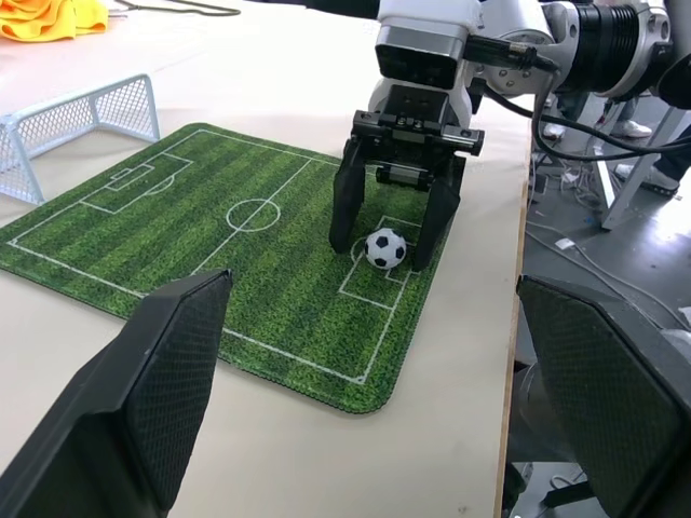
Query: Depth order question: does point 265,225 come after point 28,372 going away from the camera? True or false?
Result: true
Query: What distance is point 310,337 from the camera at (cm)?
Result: 19.5
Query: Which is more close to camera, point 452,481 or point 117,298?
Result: point 452,481
